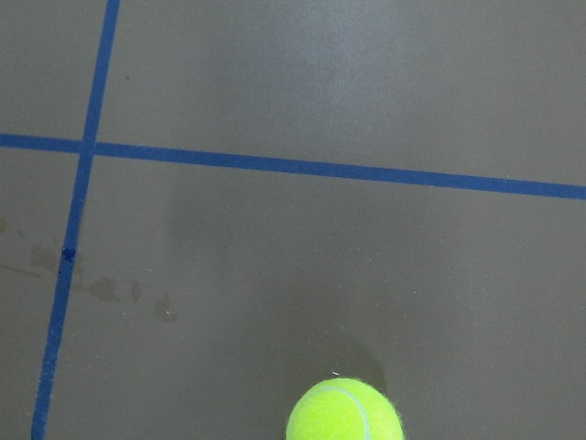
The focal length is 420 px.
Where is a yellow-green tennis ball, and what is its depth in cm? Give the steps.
Position in the image: (342, 408)
Edges: (293, 408), (394, 408)
Size in pixels = 394 - 293 = 101 px
Physical size ≈ 6.0 cm
Depth = focal length × physical size / size in pixels = 420 × 6.0 / 101 = 25.0 cm
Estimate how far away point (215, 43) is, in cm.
32.4
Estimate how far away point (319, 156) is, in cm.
31.3
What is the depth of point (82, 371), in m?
0.295
